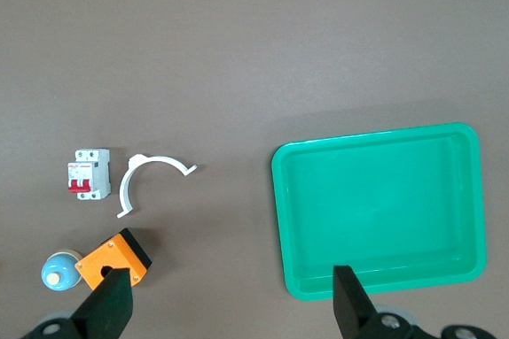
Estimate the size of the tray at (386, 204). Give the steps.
Actual span ≈ 32.8 cm
Edge pixels: (279, 224), (481, 199)
Apparent span = √((481 - 279)² + (224 - 199)²) = 204 px
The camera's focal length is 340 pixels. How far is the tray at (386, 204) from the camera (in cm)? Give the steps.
Distance from the camera = focal length · actual span / apparent span = 340 · 32.8 / 204 = 54.7 cm
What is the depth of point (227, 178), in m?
0.57
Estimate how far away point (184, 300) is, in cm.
58.7
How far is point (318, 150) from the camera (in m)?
0.56
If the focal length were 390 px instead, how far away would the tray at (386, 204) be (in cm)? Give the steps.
Distance from the camera = focal length · actual span / apparent span = 390 · 32.8 / 204 = 62.7 cm
